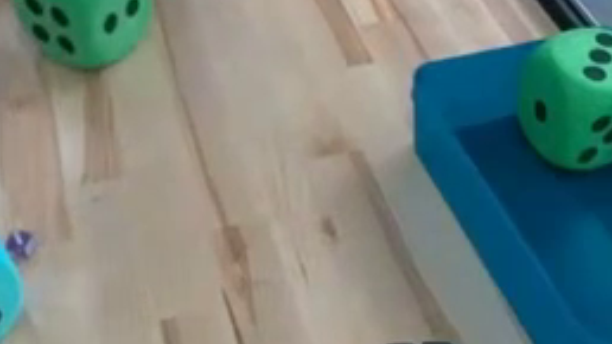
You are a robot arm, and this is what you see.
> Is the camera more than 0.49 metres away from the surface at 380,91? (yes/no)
yes
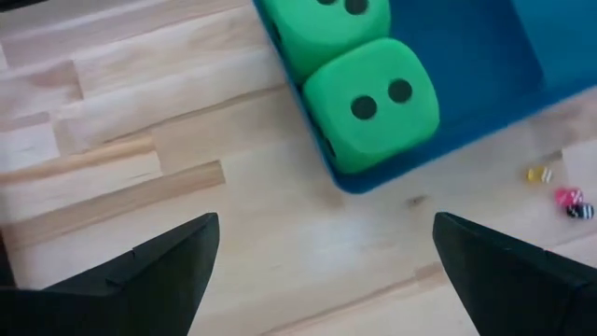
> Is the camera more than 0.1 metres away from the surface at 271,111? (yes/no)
yes
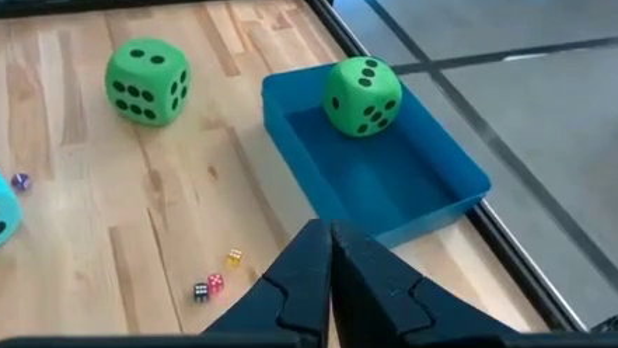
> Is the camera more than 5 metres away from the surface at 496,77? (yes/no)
no
